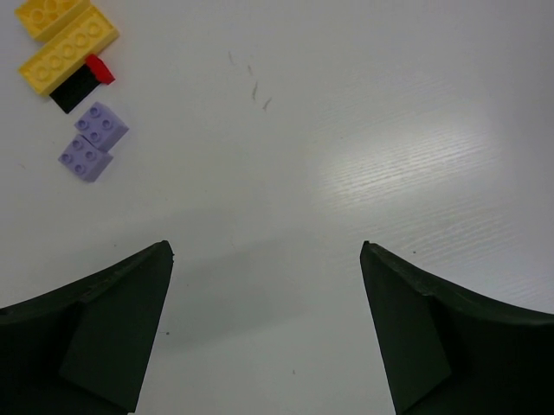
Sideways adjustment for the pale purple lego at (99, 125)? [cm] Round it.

16 centimeters to the left

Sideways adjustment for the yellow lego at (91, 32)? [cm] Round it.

17 centimeters to the left

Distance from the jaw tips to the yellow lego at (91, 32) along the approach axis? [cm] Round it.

25 centimeters

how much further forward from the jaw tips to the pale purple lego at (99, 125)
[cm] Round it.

18 centimeters

